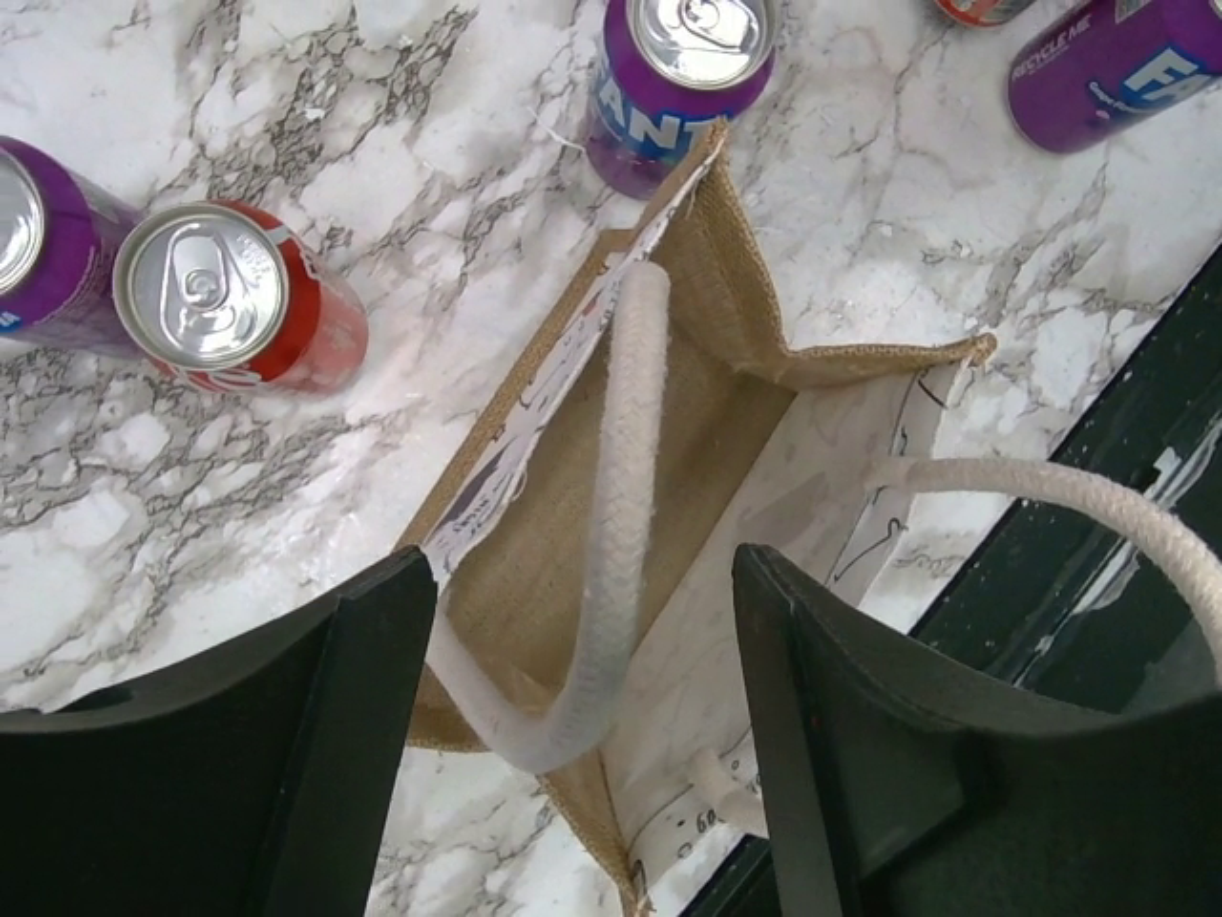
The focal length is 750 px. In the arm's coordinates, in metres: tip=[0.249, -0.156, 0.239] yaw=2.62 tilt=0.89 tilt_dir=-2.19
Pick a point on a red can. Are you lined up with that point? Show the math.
Red can: pixel (230, 297)
Going straight down, the gripper lands at: (581, 561)
Gap right in the picture ≈ -0.106 m
Gap up in the picture ≈ 0.075 m
Picture right, in the arm's axes = (cos(yaw), sin(yaw)) = (cos(2.62), sin(2.62)) = (-0.867, 0.498)
Picture up, in the arm's axes = (-sin(yaw), cos(yaw)) = (-0.498, -0.867)
Move = gap right * picture right + gap up * picture up = -0.106 * (-0.867, 0.498) + 0.075 * (-0.498, -0.867) = (0.055, -0.118) m
Target = tip + move = (0.249, -0.156) + (0.055, -0.118) = (0.304, -0.274) m
Distance to move = sqrt(0.055^2 + (-0.118)^2) = 0.130 m
Lined up (within 0.02 m)? 0.130 >= 0.02, so no
